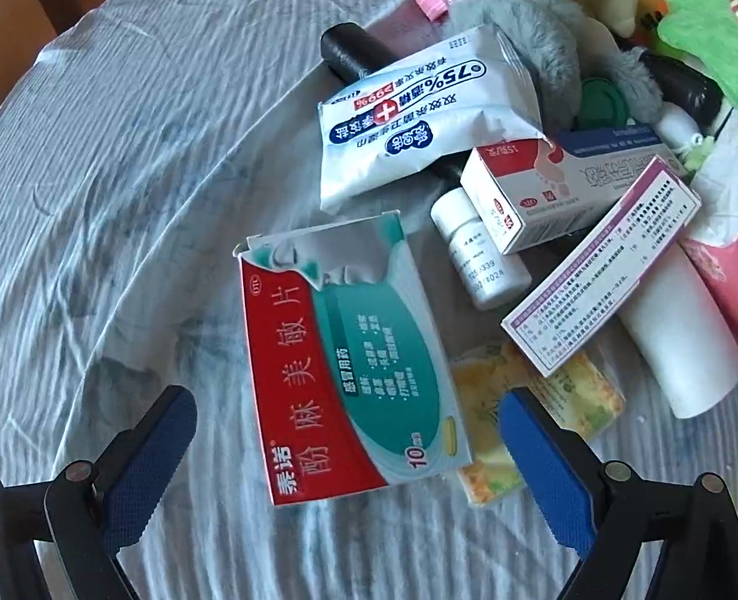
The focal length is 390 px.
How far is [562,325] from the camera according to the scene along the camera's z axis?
135 mm

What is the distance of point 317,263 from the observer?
0.160 m

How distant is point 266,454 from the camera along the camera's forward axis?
0.129 meters

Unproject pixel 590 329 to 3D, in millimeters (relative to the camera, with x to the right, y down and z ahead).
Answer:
(85, 12, 131)

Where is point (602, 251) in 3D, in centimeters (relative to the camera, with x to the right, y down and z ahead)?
(9.2, -1.8, 13.1)

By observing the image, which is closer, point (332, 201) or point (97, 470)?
point (97, 470)

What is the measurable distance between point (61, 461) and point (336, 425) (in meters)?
0.140

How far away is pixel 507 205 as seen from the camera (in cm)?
13.8

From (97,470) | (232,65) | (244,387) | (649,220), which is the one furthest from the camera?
(232,65)

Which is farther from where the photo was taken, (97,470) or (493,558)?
(493,558)

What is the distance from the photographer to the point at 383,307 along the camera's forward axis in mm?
150

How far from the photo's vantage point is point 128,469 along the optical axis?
0.068 metres

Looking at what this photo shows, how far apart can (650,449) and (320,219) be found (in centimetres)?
21.1

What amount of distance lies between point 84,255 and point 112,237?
0.074 ft

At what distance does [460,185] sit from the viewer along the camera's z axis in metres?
0.188

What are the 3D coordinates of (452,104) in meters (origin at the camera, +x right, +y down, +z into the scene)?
(0.035, -0.080, 0.141)

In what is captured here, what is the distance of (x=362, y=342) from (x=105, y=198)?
0.195 metres

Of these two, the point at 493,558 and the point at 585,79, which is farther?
the point at 585,79

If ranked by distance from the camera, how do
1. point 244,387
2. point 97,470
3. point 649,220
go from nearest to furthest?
1. point 97,470
2. point 649,220
3. point 244,387

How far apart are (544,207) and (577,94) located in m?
0.080

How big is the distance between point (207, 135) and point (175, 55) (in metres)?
0.136

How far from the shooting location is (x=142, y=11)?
30.5 centimetres

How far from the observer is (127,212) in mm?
191
